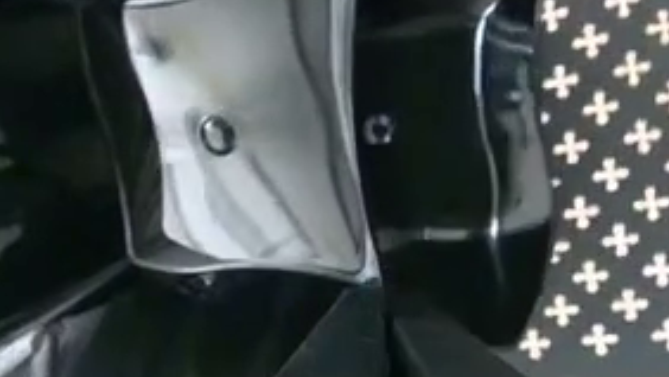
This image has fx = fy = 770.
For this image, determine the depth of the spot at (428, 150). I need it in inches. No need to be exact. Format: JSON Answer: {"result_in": 8}
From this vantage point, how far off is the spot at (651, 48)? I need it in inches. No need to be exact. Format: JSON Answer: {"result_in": 7}
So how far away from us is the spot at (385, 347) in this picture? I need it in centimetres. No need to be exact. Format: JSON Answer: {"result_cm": 9}
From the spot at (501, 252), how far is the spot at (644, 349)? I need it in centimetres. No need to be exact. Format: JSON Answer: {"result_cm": 4}
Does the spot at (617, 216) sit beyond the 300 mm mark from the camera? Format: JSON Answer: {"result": false}
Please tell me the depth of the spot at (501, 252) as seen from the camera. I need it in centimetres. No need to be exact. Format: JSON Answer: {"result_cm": 19}
